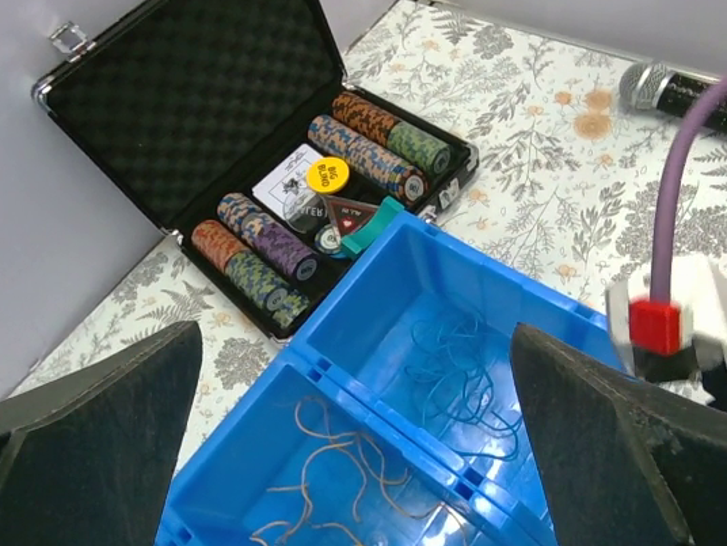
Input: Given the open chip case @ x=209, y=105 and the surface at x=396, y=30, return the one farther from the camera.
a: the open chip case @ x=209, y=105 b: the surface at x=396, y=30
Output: b
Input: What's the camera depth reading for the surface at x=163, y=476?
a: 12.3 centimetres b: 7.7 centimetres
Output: a
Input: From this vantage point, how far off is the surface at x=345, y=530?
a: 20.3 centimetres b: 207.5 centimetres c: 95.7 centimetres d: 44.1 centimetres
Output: d
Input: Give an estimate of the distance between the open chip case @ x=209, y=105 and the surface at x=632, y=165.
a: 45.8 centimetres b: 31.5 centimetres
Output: a
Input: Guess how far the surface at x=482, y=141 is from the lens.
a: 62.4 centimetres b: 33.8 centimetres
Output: a
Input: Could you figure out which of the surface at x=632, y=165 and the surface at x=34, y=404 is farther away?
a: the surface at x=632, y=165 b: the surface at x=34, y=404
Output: a
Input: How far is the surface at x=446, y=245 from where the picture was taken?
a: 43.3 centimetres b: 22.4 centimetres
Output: a
